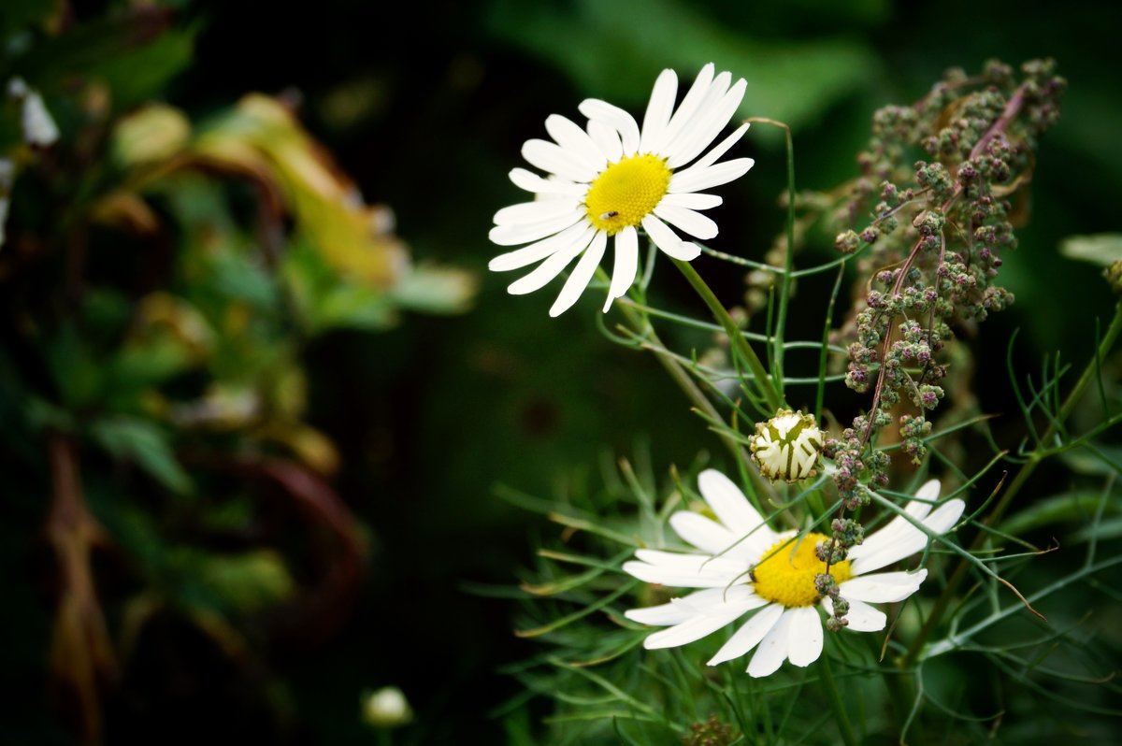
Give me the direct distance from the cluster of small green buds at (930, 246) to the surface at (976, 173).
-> 1.3 centimetres
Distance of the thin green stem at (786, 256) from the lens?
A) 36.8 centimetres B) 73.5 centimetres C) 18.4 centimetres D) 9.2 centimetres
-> C
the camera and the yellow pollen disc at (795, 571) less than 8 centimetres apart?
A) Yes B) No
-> B
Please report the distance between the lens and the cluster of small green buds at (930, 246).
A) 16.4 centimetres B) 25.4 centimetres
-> A
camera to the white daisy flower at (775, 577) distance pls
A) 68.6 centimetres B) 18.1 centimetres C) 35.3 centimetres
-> B
